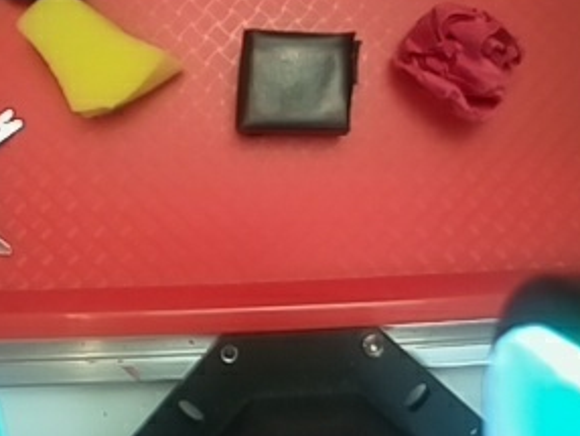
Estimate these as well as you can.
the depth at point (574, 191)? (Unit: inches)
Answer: In this image, the depth of point (574, 191) is roughly 11.9in.
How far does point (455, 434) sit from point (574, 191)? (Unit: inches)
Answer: Taking depth into account, point (574, 191) and point (455, 434) are 4.6in apart.
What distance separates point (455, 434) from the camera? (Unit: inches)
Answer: From where the picture was taken, point (455, 434) is about 11.1in away.
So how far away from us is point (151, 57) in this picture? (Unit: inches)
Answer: Relative to the camera, point (151, 57) sits at a depth of 10.1in.
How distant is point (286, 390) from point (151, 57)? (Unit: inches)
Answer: The actual distance between point (151, 57) and point (286, 390) is close to 5.7in.
